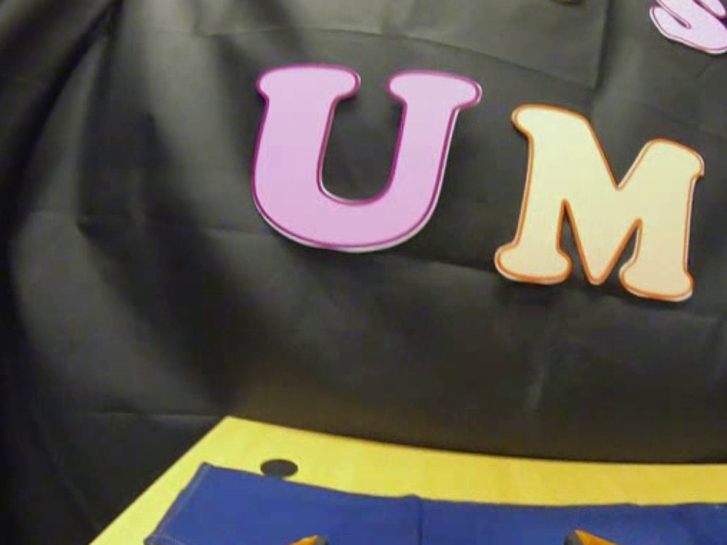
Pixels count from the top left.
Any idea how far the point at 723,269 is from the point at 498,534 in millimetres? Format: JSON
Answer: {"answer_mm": 550}
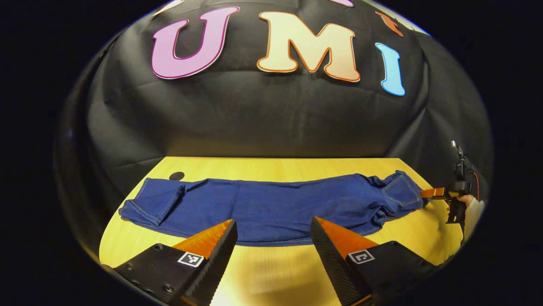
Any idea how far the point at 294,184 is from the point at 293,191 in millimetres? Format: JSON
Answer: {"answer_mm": 22}
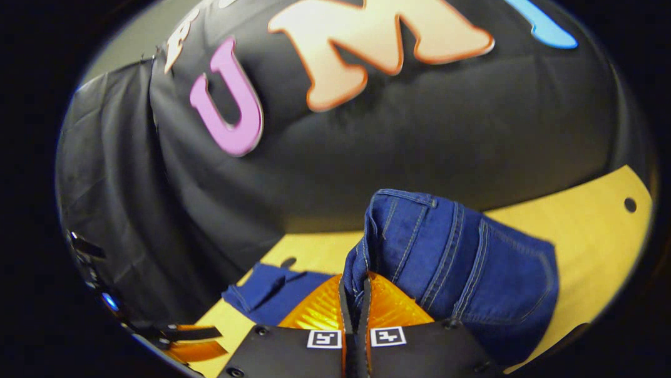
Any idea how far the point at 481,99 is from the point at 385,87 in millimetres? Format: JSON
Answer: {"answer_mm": 152}
